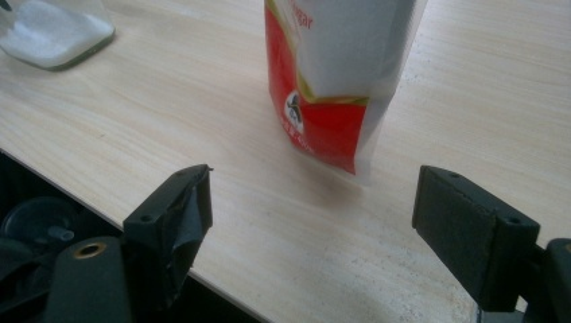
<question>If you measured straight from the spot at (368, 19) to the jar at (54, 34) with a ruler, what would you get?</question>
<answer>9.8 in</answer>
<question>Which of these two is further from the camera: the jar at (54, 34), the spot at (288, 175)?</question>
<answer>the jar at (54, 34)</answer>
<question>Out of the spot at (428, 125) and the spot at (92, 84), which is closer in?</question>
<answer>the spot at (428, 125)</answer>
